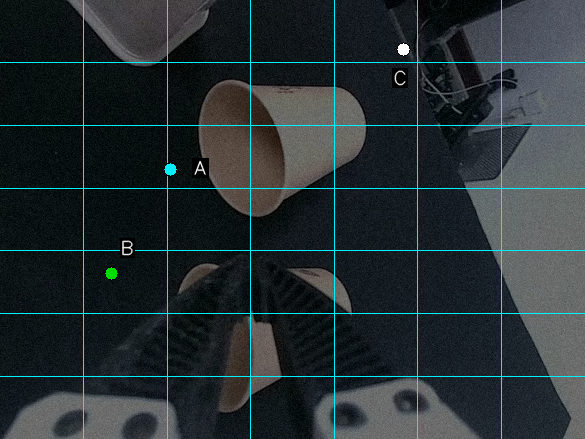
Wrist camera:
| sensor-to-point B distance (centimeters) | 22 |
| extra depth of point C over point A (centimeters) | 11 |
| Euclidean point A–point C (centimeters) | 23 |
